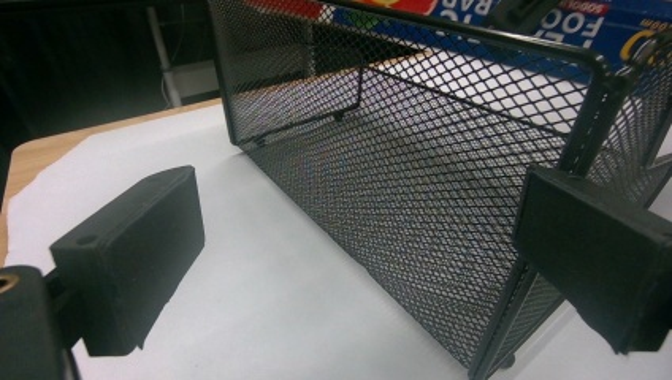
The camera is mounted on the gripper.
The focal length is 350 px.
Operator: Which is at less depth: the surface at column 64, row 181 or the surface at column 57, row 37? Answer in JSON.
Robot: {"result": "surface at column 64, row 181"}
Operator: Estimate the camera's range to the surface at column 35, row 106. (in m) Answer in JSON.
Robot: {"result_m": 1.42}
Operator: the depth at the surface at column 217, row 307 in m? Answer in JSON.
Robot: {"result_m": 0.21}
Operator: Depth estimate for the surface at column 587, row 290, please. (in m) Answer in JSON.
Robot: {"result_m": 0.07}
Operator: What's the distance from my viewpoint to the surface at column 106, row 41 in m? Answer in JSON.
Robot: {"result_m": 1.48}
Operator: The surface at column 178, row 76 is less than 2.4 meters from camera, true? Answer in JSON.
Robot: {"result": true}
